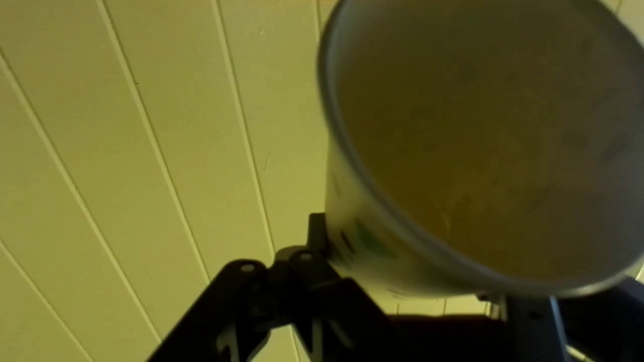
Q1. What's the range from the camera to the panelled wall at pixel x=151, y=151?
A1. 0.341 meters

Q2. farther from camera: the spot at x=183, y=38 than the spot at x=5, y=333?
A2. no

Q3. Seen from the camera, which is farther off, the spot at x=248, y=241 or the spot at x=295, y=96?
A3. the spot at x=248, y=241

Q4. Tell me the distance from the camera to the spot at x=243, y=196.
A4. 0.385 meters

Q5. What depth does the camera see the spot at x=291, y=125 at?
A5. 0.355 meters

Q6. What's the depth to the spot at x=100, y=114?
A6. 0.315 meters

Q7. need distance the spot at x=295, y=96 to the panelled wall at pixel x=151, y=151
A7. 0.142 meters

